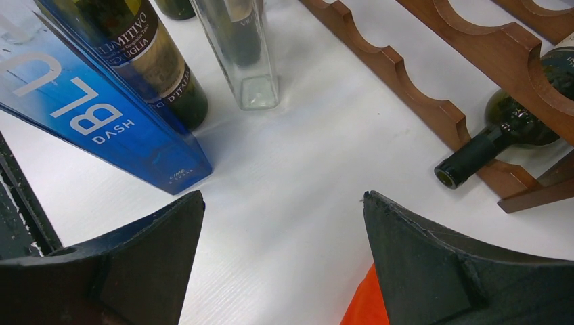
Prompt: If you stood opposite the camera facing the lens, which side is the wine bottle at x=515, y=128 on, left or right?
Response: left

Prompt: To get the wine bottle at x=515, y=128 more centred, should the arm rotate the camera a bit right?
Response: yes

